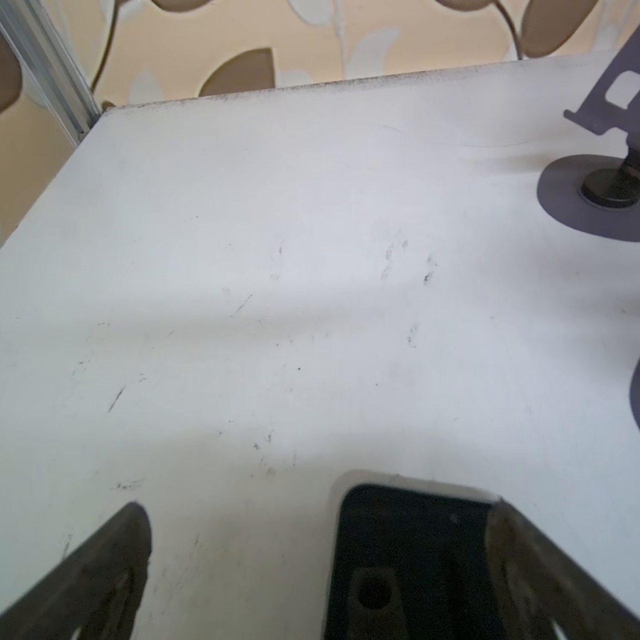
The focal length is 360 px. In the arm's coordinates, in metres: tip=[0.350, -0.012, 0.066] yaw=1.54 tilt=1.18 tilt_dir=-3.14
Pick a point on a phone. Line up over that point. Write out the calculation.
Phone: at (413, 548)
Where the gripper would land: (330, 562)
Error right in the picture ≈ 0.032 m
Error up in the picture ≈ 0.003 m
Picture right, in the arm's axes = (cos(yaw), sin(yaw)) = (cos(1.54), sin(1.54)) = (0.031, 1.000)
Picture up, in the arm's axes = (-sin(yaw), cos(yaw)) = (-1.000, 0.031)
Move = error right × picture right + error up × picture up = 0.032 × (0.031, 1.000) + 0.003 × (-1.000, 0.031) = (-0.002, 0.032) m
Goal = tip + move = (0.350, -0.012) + (-0.002, 0.032) = (0.348, 0.020) m
Length of the move = √((-0.002)² + 0.032²) = 0.032 m
Lined up already (within 0.02 m)? 0.032 ≥ 0.02, so no
